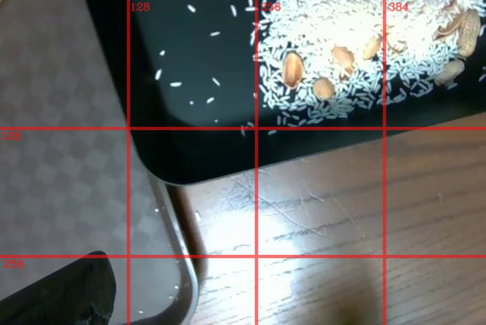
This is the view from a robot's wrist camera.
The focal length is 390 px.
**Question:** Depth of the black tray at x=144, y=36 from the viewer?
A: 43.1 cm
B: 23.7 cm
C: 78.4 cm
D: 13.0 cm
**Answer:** B

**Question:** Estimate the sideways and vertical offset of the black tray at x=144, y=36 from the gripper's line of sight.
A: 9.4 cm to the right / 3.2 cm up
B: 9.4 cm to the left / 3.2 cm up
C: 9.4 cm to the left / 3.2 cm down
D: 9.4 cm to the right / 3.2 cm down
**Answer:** B

